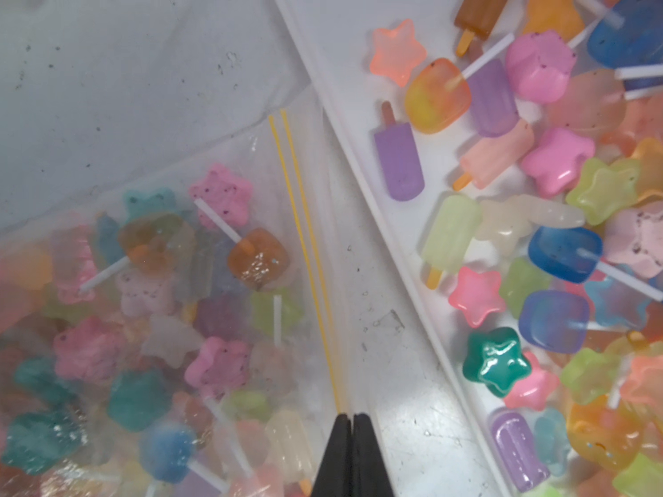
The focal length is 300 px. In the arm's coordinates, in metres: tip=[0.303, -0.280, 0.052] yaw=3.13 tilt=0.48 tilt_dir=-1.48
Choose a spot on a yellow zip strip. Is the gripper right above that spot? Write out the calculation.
Yellow zip strip: at (275, 134)
Where the gripper would land: (361, 389)
Offset right in the picture ~ -0.035 m
Offset up in the picture ~ 0.100 m
Picture right, in the arm's axes = (cos(yaw), sin(yaw)) = (cos(3.13), sin(3.13)) = (-1.000, 0.012)
Picture up, in the arm's axes = (-sin(yaw), cos(yaw)) = (-0.012, -1.000)
Move = offset right * picture right + offset up * picture up = -0.035 * (-1.000, 0.012) + 0.100 * (-0.012, -1.000) = (0.034, -0.100) m
New position = tip + move = (0.303, -0.280) + (0.034, -0.100) = (0.337, -0.380) m
Distance to move = sqrt(0.034**2 + (-0.100)**2) = 0.106 m
Lined up (within 0.02 m)? 0.106 >= 0.02, so no
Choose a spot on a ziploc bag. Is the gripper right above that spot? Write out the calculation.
Ziploc bag: at (142, 392)
Where the gripper would land: (361, 389)
Offset right in the picture ~ -0.085 m
Offset up in the picture ~ 0.002 m
Picture right, in the arm's axes = (cos(yaw), sin(yaw)) = (cos(3.13), sin(3.13)) = (-1.000, 0.012)
Picture up, in the arm's axes = (-sin(yaw), cos(yaw)) = (-0.012, -1.000)
Move = offset right * picture right + offset up * picture up = -0.085 * (-1.000, 0.012) + 0.002 * (-0.012, -1.000) = (0.085, -0.003) m
New position = tip + move = (0.303, -0.280) + (0.085, -0.003) = (0.388, -0.283) m
Distance to move = sqrt(0.085**2 + (-0.003)**2) = 0.085 m
Lined up (within 0.02 m)? 0.085 >= 0.02, so no
